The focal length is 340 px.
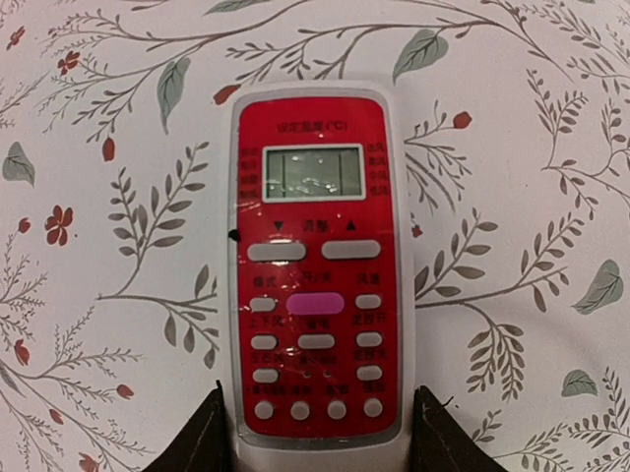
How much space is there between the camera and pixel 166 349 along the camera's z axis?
3.91 inches

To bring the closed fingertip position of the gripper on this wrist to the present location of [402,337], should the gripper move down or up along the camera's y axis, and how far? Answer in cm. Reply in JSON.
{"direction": "up", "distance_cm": 2.5}

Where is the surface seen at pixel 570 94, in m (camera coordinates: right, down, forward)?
(0.110, -0.060, 0.108)

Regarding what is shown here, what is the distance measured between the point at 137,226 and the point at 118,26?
10.0cm

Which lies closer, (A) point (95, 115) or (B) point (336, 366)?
(B) point (336, 366)

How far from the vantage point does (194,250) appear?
10.3 centimetres

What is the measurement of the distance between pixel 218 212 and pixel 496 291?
3.73 inches

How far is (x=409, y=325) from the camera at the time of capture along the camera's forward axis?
0.274ft

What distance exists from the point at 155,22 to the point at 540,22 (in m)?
0.18

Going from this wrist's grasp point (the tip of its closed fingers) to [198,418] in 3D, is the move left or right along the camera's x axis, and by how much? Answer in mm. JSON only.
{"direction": "left", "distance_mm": 32}

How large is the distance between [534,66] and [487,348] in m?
0.12

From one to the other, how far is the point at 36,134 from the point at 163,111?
71 millimetres

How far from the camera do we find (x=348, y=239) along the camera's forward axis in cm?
8.5

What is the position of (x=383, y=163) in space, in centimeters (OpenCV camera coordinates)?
(1.8, -1.9, 8.8)

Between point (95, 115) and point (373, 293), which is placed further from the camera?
point (95, 115)

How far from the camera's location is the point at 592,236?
100 millimetres

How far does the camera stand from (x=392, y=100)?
0.306 feet

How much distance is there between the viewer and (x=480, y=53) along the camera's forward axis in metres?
0.11

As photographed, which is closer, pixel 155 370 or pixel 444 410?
pixel 444 410

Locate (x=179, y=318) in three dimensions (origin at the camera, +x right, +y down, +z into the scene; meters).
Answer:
(-0.044, 0.027, 0.101)

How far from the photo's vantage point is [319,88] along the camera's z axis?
0.300 ft

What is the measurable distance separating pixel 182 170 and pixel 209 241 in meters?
0.03

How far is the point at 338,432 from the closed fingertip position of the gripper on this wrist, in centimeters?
1.6

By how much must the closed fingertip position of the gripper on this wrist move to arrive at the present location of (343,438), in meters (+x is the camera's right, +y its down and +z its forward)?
(0.006, 0.002, -0.015)

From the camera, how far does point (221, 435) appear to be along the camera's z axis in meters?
0.08
